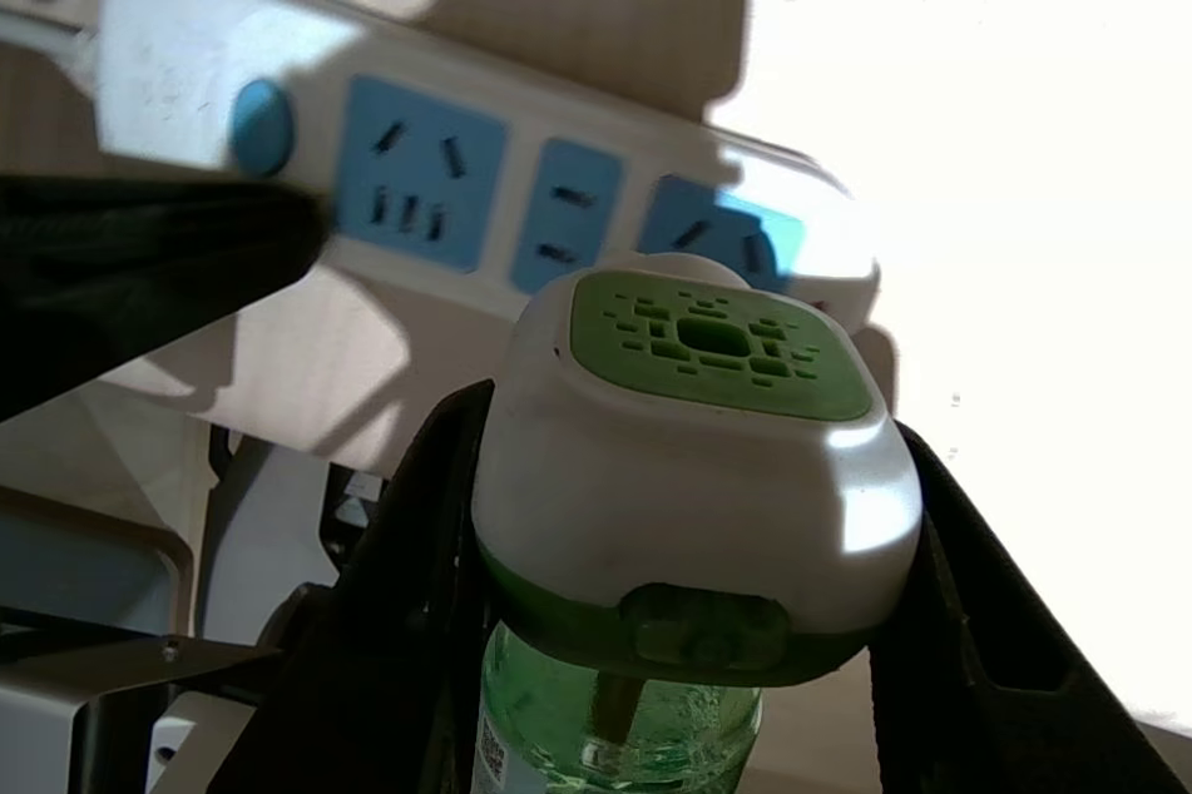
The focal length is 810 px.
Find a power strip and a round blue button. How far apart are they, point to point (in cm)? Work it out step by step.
Power strip: pixel (501, 177), depth ≈ 18.5 cm
Round blue button: pixel (262, 108), depth ≈ 18.3 cm
Difference across the image ≈ 5.7 cm
Depth difference = 18.5 − 18.3 = 0.2 cm
Total distance = √(difference across the image² + depth difference²) = √(5.7² + 0.2²) = 5.7 cm
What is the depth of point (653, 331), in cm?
10.3
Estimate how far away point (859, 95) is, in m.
0.182
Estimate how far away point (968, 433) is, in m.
0.219
